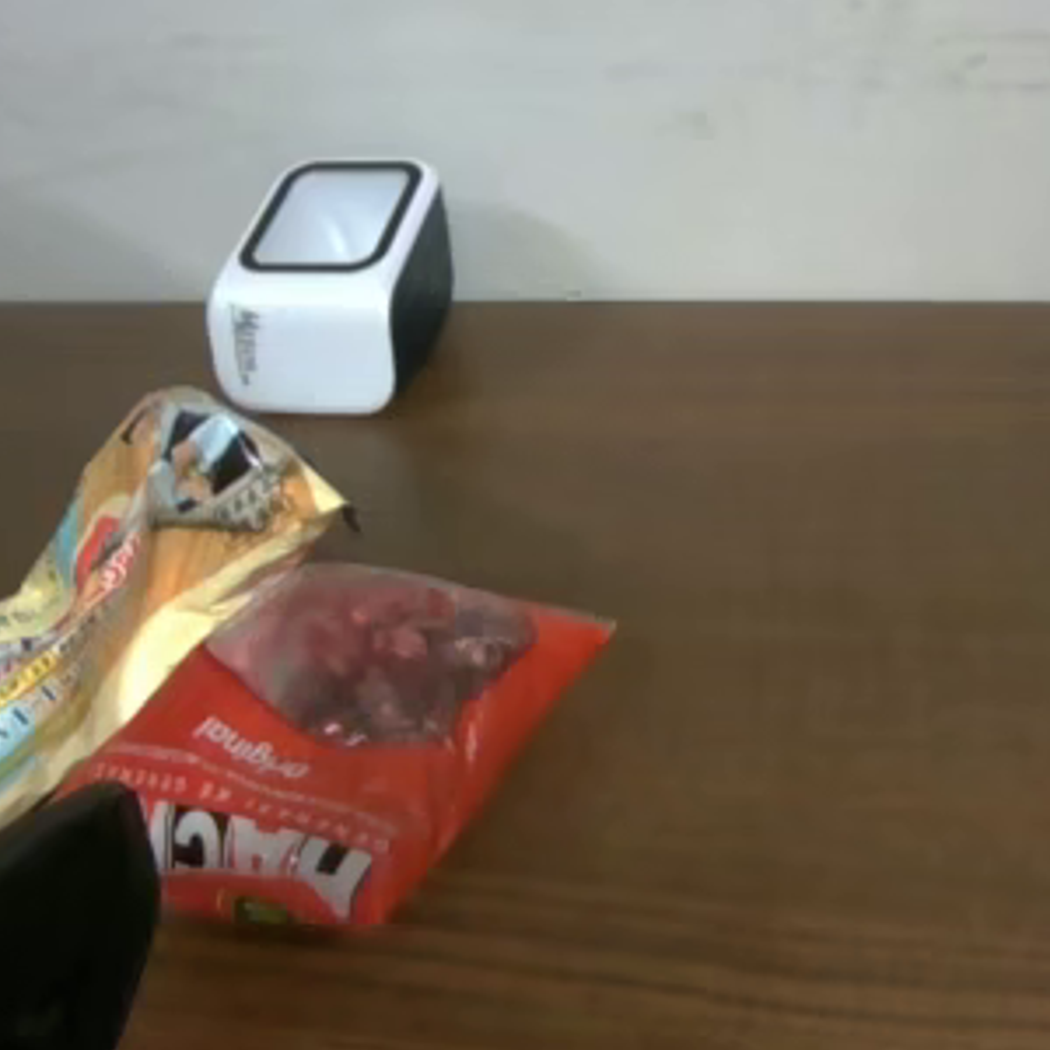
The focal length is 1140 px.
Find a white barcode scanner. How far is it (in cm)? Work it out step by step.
Position in the image: (330, 299)
Opposite edges: (215, 287), (449, 287)
Size in pixels = 449 − 215 = 234 px
Actual size ≈ 11.3 cm
Distance = focal length × actual size / size in pixels = 1140 × 11.3 / 234 = 55.1 cm
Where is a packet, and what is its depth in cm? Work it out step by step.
Position in the image: (323, 743)
Opposite edges: (173, 906), (470, 590)
Size in pixels = √((470 − 173)² + (906 − 590)²) = 434 px
Actual size ≈ 11.0 cm
Distance = focal length × actual size / size in pixels = 1140 × 11.0 / 434 = 28.9 cm
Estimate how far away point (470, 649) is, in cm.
31.2
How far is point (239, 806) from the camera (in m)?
0.257
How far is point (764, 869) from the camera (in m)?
0.298
